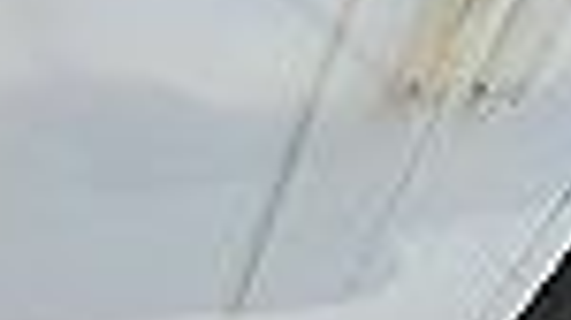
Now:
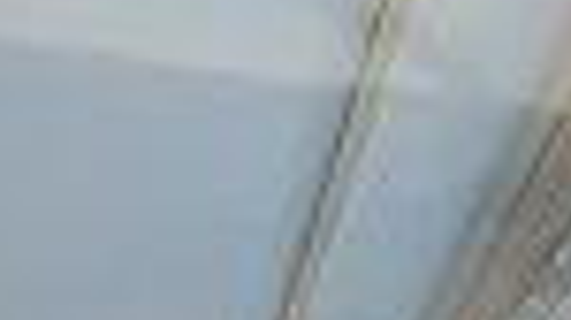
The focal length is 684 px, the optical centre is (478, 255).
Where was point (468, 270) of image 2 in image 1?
[435, 13]
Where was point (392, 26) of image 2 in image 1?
out of view
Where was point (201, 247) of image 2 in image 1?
out of view
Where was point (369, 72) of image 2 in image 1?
out of view
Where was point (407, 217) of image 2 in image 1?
out of view
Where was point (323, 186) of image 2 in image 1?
out of view
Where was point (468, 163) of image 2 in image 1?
out of view
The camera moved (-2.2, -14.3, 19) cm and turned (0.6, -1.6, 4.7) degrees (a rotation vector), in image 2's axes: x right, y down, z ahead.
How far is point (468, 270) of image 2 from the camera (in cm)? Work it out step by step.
Same point in image 1: (435, 13)
Lens distortion: small
Without the rotation = (435, 13) rotated by (-0.6, 1.6, -4.7) degrees = (435, 25)
Disparity in y = 25 − 270 = -245 px
Pixels from centre = 25 − 255 = -230 px
Depth = (focal length × move down − pixels from centre × move ahead) / disparity = (684 × (-14.3) − (-230) × 19) / (-245) = (-9781.2 − (-4370)) / (-245) = -5411.2 / (-245) = 22.1 cm
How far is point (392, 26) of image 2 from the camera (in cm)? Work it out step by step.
Same point in image 1: out of view, so can't triangulate
Depth ≈ 12.6 cm
